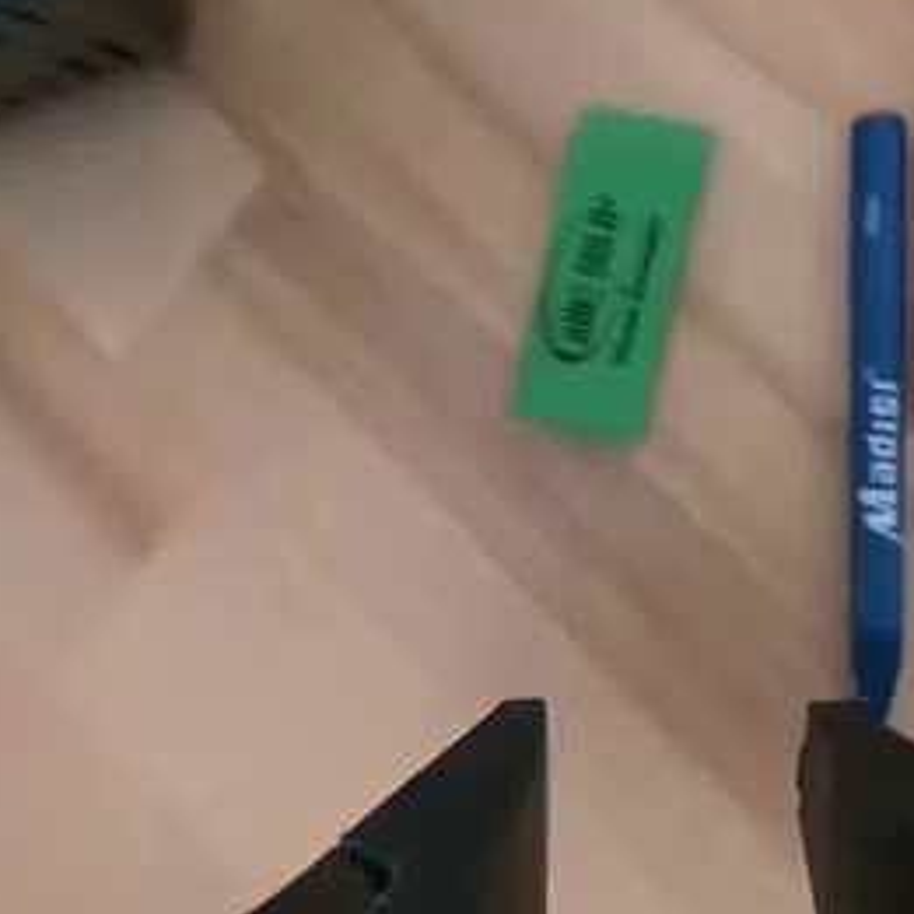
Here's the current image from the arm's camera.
Input: Which way should the camera pan to bring the green eraser to the middle of the frame: left or right?
1. left
2. right
Output: 2
Input: Suppose the green eraser gets nudged to the right in the picture; would it end up more centred?
1. no
2. yes
Output: 1
